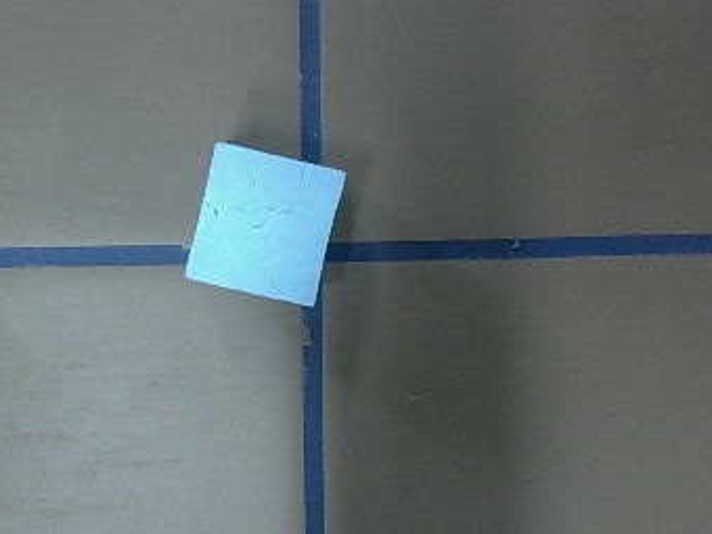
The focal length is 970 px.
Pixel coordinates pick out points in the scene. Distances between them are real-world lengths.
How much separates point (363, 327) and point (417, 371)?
3.5 centimetres

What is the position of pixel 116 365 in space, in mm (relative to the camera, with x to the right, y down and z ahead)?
(-118, 49, 472)

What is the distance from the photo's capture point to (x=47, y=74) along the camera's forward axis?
1.505 ft

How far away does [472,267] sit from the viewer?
483 millimetres

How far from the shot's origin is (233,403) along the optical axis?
0.48 m

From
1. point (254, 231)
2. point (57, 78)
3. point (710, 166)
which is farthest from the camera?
point (710, 166)

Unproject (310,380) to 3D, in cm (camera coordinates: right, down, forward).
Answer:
(-2.2, 5.6, 48.0)

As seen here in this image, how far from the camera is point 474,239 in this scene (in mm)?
482

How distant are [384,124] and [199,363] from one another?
0.15 meters

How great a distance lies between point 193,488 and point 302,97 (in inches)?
7.92

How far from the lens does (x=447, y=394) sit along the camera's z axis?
48.6 centimetres

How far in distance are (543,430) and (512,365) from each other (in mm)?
37

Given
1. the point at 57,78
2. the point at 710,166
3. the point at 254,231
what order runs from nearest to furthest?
the point at 254,231, the point at 57,78, the point at 710,166

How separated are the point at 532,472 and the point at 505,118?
0.579 feet

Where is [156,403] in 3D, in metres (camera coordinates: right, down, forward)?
(-0.099, 0.068, 0.475)

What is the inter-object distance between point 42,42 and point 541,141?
0.802 feet

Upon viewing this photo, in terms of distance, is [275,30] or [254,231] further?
[275,30]

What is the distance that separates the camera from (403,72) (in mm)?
473

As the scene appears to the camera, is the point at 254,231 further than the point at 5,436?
No

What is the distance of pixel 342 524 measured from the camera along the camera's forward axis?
19.19 inches

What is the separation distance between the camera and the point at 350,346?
0.48 meters

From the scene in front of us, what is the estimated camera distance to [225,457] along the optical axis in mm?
480

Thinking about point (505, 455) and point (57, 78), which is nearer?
point (57, 78)
